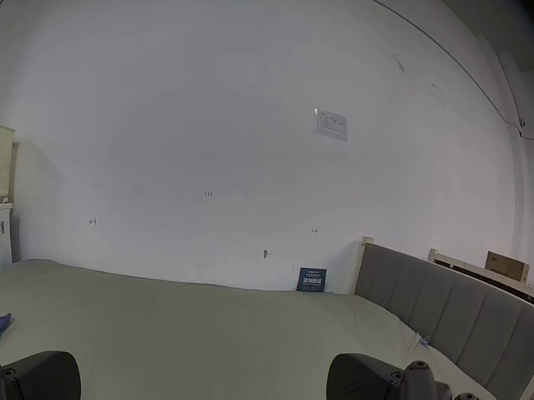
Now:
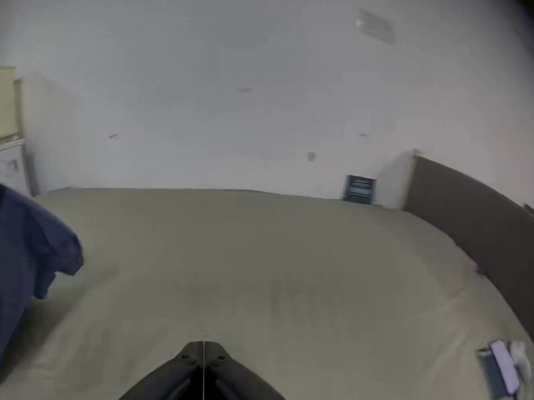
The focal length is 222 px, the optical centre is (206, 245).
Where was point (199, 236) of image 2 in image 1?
[159, 330]
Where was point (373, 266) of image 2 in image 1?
[311, 356]
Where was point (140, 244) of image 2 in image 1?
[108, 333]
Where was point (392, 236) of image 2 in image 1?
[336, 324]
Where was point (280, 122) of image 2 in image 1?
[240, 223]
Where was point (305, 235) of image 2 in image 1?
[252, 330]
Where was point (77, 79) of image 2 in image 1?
[68, 159]
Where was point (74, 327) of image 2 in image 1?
hidden
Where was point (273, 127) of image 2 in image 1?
[234, 228]
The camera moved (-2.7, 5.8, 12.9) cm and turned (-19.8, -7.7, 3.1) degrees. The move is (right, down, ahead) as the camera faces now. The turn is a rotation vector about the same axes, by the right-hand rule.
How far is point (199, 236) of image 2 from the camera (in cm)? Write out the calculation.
Same point in image 1: (159, 330)
Lens distortion: too large to triangulate
Depth ~ 61.5 cm
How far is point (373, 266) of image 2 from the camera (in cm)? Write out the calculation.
Same point in image 1: (311, 356)
Lens distortion: too large to triangulate
Depth ~ 48.2 cm
